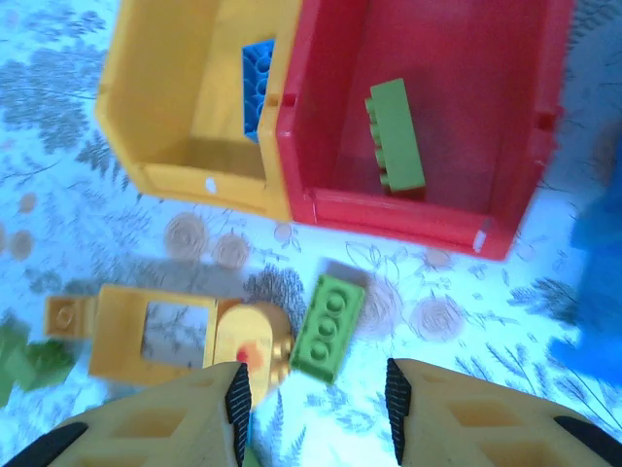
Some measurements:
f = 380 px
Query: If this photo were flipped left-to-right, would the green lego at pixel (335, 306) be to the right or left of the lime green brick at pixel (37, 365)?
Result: Left
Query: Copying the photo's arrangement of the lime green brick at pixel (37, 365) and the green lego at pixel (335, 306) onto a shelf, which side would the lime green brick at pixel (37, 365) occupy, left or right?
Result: Left
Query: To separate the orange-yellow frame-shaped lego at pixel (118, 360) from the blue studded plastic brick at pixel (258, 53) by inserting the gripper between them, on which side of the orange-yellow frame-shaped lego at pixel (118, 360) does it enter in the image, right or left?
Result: Right
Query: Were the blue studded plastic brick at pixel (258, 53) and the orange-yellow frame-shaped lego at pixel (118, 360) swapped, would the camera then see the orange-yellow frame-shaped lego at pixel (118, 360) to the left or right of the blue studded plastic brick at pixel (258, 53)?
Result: Right
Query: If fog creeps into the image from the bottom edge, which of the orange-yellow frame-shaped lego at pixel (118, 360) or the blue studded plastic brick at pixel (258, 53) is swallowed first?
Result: The orange-yellow frame-shaped lego
